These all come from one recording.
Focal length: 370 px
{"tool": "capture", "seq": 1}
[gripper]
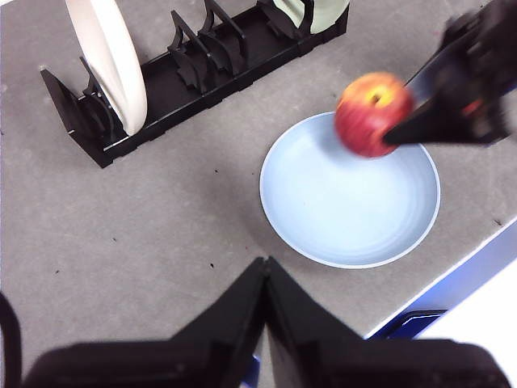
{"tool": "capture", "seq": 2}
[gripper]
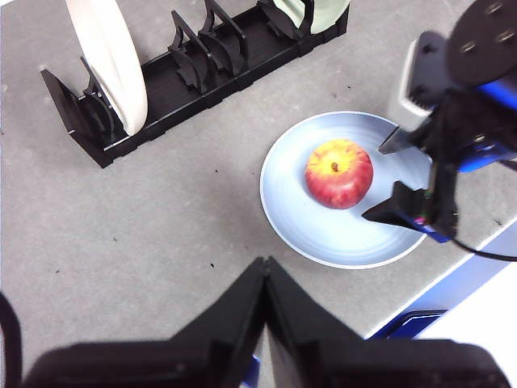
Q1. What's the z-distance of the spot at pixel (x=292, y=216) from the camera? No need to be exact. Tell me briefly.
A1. Looks like 425 mm.

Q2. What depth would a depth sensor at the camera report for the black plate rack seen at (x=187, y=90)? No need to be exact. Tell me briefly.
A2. Looks like 525 mm.

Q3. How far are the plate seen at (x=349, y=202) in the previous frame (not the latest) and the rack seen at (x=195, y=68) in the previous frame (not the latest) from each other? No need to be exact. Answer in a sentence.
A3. It comes to 284 mm.

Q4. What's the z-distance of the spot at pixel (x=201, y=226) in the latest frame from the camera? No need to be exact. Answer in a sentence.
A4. The spot at pixel (x=201, y=226) in the latest frame sits about 439 mm away.

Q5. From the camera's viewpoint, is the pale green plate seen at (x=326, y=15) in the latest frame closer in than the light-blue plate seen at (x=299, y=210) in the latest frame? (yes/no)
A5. No

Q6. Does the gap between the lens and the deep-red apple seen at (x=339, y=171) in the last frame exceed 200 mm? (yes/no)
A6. Yes

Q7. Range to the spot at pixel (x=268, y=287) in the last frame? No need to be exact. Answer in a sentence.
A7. The depth is 106 mm.

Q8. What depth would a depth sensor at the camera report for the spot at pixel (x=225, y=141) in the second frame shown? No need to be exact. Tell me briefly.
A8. About 488 mm from the camera.

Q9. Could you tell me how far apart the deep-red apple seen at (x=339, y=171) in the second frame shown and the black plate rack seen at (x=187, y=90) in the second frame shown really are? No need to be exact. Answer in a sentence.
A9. That's roughly 260 mm.

